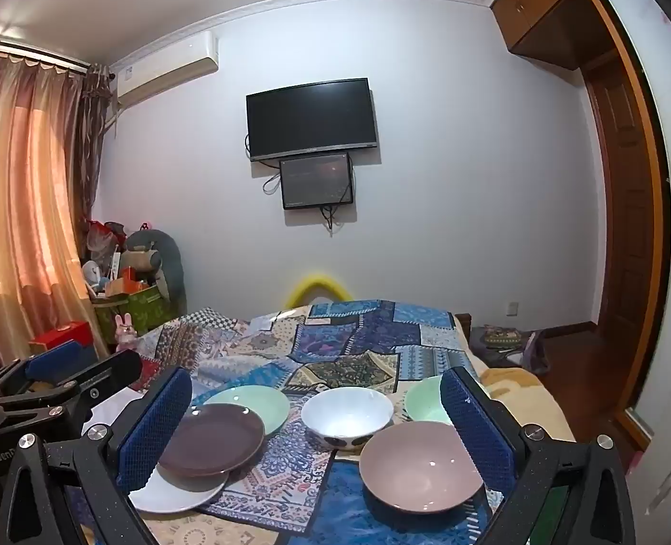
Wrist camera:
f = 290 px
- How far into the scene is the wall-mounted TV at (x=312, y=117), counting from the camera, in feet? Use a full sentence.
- From the lens, the wall-mounted TV at (x=312, y=117) is about 4.9 feet away.
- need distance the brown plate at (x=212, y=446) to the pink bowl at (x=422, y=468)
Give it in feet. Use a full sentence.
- The straight-line distance between the brown plate at (x=212, y=446) and the pink bowl at (x=422, y=468) is 1.1 feet.
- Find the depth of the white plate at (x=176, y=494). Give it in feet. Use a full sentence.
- The photo places the white plate at (x=176, y=494) at a depth of 0.9 feet.
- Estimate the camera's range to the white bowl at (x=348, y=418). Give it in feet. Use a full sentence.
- The distance between the lens and the white bowl at (x=348, y=418) is 1.5 feet.
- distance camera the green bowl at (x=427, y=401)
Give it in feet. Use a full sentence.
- In camera coordinates, the green bowl at (x=427, y=401) has a depth of 1.5 feet.
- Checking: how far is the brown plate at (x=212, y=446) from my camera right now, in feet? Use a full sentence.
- The brown plate at (x=212, y=446) lies at roughly 1.3 feet from the camera.
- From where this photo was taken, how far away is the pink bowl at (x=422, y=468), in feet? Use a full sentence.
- The pink bowl at (x=422, y=468) appears at a camera distance of 1.0 feet.
